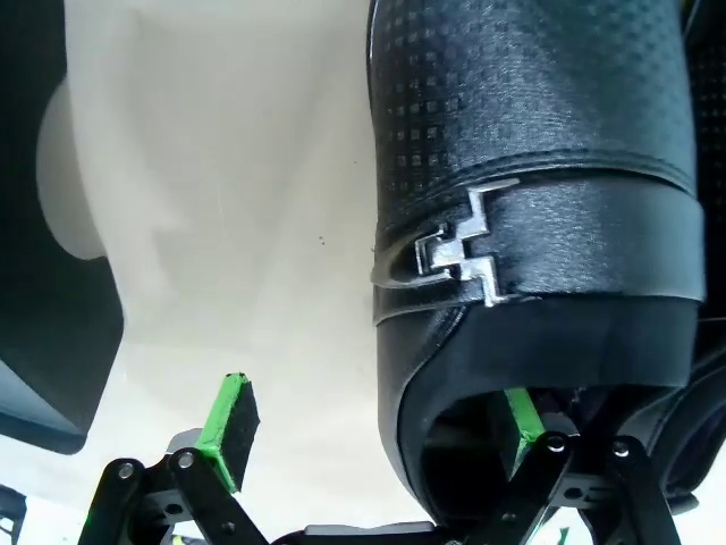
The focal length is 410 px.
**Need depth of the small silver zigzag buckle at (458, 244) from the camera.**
About 3.2 inches.

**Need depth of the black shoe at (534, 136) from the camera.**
About 2.9 inches.

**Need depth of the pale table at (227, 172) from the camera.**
About 5.5 inches.

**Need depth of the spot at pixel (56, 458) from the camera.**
About 10.5 inches.

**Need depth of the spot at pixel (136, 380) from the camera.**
About 8.0 inches.

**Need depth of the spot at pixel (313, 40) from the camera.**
About 4.6 inches.

